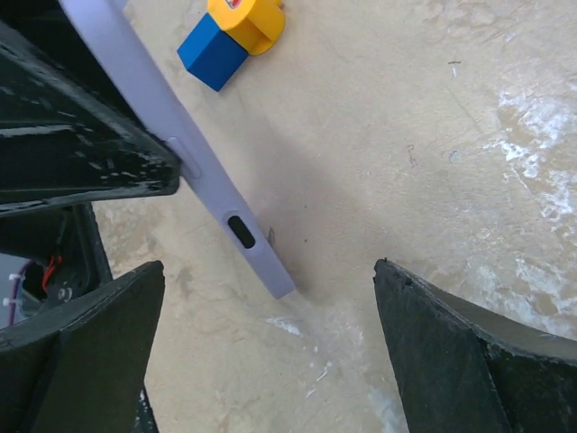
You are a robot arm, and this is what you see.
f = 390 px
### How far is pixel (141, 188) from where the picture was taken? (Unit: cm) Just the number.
12.6

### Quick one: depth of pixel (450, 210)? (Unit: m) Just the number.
0.174

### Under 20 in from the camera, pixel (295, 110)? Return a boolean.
true

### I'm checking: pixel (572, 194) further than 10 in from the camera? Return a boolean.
false

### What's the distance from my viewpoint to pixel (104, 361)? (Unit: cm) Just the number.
9.3

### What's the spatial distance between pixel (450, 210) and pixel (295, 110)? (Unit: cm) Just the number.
12.0

